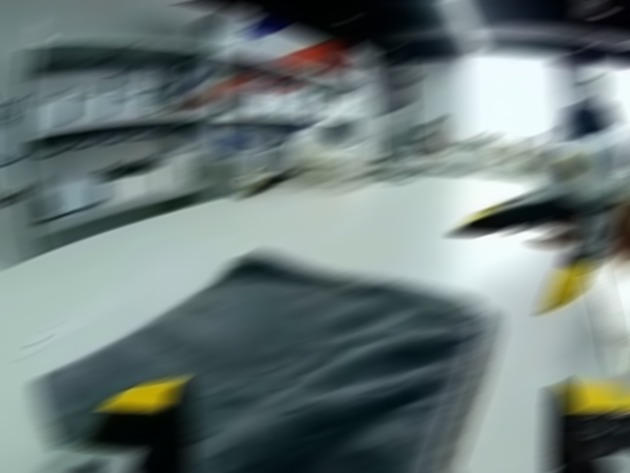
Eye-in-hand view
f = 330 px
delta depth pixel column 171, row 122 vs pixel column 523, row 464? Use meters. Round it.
Relative to pixel column 523, row 464, pixel column 171, row 122 is further back by 2.55 metres.
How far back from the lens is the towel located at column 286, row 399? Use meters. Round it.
Relative to the camera, the towel located at column 286, row 399 sits at a depth of 0.20 metres.
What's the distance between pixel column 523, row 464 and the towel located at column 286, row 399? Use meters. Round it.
The towel located at column 286, row 399 lies at a distance from pixel column 523, row 464 of about 0.16 metres.
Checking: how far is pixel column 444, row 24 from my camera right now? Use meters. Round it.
Pixel column 444, row 24 is at a depth of 4.06 metres.
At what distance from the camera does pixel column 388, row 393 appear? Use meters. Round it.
The range from the camera to pixel column 388, row 393 is 0.20 metres.
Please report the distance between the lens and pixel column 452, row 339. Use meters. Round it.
Measured from the camera, pixel column 452, row 339 is 0.25 metres away.
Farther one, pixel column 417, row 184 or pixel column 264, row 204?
Seen from the camera, of pixel column 417, row 184 and pixel column 264, row 204 the further one is pixel column 417, row 184.
